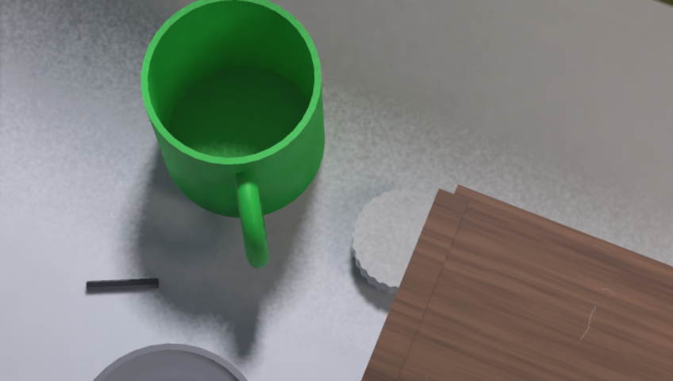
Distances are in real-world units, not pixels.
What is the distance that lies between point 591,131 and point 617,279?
1.118 ft

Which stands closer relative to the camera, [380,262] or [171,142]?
[171,142]

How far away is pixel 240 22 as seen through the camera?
2.696ft

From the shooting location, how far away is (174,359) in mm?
820

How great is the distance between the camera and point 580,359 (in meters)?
0.530

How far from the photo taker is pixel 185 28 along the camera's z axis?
80.9 cm

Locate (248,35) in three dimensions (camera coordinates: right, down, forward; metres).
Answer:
(-0.042, -0.074, 0.837)

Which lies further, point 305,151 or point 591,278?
point 305,151

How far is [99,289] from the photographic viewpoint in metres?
0.849

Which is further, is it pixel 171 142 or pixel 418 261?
pixel 171 142

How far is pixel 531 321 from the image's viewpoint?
53.4 centimetres

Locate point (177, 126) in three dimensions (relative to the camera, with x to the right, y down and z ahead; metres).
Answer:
(-0.078, -0.031, 0.870)

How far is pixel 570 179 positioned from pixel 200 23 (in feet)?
0.649

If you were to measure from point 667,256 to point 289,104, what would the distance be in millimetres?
199

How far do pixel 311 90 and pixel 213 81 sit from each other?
0.058 meters

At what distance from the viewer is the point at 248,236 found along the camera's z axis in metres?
0.784

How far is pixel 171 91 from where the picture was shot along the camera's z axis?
2.795ft
